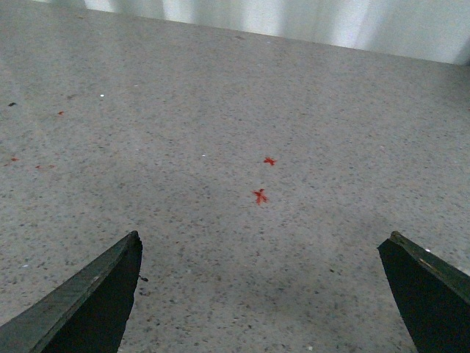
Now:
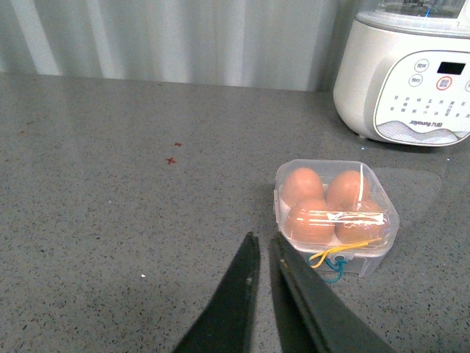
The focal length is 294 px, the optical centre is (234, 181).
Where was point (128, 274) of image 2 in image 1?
out of view
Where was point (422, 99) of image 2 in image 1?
out of view
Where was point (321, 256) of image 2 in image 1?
out of view
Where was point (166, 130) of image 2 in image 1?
[250, 127]
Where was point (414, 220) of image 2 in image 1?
out of view
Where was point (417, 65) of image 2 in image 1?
out of view
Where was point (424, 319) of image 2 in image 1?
out of view
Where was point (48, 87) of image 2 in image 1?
[97, 32]
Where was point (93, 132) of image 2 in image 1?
[150, 119]
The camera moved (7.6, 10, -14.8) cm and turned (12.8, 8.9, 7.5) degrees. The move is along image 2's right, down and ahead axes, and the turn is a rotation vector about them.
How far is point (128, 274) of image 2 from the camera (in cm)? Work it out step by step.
In image 1: out of view, so can't triangulate
Depth by eye: about 25.4 cm
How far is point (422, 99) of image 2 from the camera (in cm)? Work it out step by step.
In image 1: out of view, so can't triangulate
Depth by eye: about 40.5 cm
